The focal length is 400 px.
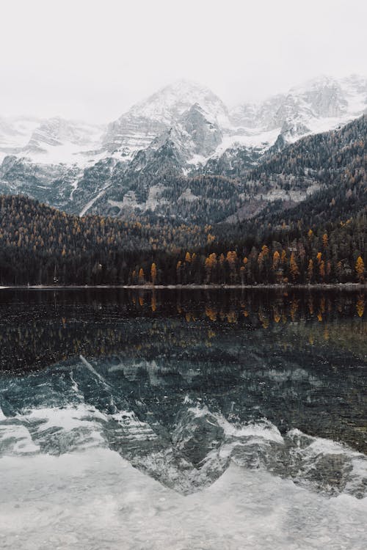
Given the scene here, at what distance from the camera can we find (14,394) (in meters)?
24.3

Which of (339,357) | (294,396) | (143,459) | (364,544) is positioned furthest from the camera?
(339,357)

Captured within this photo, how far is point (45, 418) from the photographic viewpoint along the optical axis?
2006 centimetres

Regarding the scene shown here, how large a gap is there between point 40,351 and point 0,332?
46.5 feet

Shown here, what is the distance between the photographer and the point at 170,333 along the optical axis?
47.0 metres

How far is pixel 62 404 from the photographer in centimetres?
2228

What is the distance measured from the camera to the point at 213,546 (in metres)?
9.52

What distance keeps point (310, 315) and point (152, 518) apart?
2159 inches

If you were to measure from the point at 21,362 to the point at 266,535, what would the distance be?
27.8 m

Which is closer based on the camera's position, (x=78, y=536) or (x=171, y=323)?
(x=78, y=536)

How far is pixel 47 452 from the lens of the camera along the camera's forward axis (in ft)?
52.0

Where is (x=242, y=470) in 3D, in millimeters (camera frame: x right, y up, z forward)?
(2051, -6791, 13812)

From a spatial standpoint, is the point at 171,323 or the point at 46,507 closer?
the point at 46,507

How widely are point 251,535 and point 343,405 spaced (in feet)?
41.9

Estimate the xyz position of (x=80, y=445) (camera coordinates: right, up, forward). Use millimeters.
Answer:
(-4264, -7057, 16453)

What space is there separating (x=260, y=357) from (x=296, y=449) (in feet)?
57.6

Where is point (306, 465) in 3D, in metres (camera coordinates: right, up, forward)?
(4.35, -6.74, 14.09)

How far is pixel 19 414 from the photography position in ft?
68.1

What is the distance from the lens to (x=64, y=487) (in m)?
12.8

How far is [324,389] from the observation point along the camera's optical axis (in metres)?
23.7

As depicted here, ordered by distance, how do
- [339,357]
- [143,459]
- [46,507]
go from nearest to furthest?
[46,507]
[143,459]
[339,357]

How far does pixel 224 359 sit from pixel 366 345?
1407 cm

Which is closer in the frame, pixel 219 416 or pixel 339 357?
pixel 219 416
